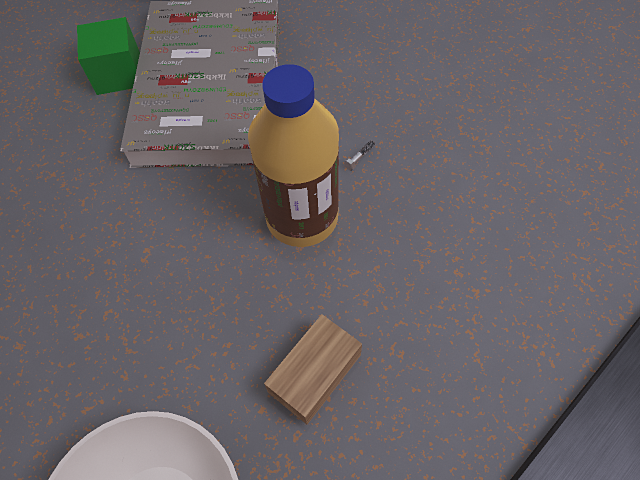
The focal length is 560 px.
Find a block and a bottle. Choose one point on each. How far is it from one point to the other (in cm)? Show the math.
Block: at (313, 368), depth ≈ 37.0 cm
Bottle: at (296, 158), depth ≈ 34.8 cm
Gap in the image plane ≈ 13.6 cm
Depth gap = 37.0 - 34.8 = 2.2 cm
Total distance = sqrt(gap in the image plane^2 + depth gap^2) = sqrt(13.6^2 + 2.2^2) = 13.8 cm
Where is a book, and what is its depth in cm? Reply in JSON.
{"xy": [200, 82], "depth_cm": 49.6}
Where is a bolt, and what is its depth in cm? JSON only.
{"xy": [358, 155], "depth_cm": 47.5}
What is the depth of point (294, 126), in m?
0.337
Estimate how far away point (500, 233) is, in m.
0.445
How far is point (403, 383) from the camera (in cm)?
39.1
